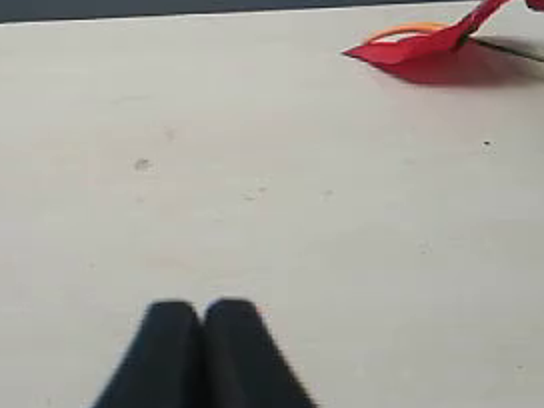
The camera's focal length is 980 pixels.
camera-to-point (225, 49) distance ... 66 cm
range to point (327, 61) ... 65 cm
point (493, 87) depth (from camera) ... 62 cm
point (155, 95) range from camera ... 61 cm
